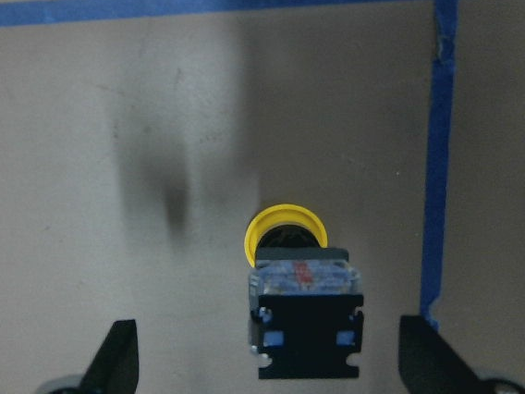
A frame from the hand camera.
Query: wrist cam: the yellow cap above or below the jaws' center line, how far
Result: Up by 3.3 cm
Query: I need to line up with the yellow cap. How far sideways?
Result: Right by 0.8 cm
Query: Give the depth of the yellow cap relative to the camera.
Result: 20.1 cm
